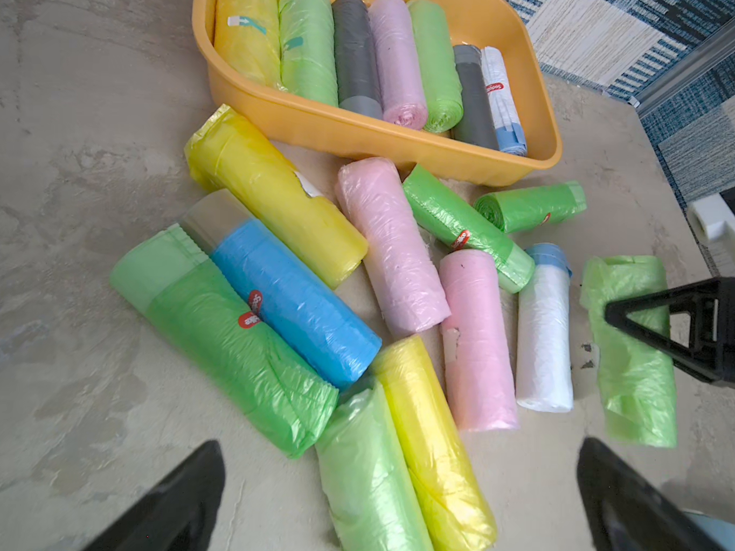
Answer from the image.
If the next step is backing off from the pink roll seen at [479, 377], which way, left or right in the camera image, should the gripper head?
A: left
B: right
A: left
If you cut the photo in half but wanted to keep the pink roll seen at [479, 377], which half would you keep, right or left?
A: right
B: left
A: right
